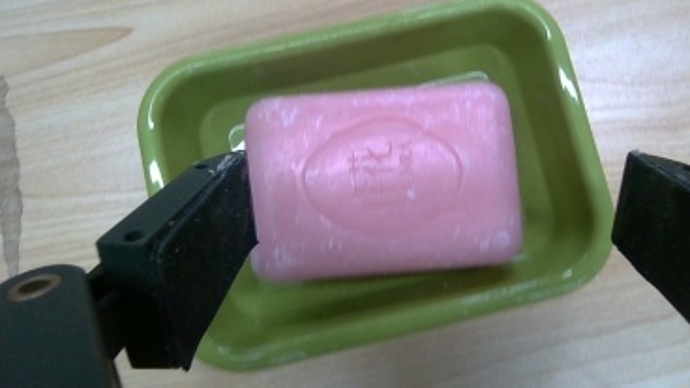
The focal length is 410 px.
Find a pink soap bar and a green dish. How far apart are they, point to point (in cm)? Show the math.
Pink soap bar: pixel (385, 184), depth ~ 10.7 cm
Green dish: pixel (484, 36), depth ~ 13.4 cm
Gap in the image plane ~ 5.7 cm
Depth gap = 13.4 - 10.7 = 2.7 cm
Distance = sqrt(gap in the image plane**2 + depth gap**2) = sqrt(5.7**2 + 2.7**2) = 6.3 cm
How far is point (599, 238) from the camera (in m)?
0.114
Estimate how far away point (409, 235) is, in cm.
10.6
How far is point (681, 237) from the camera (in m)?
0.076
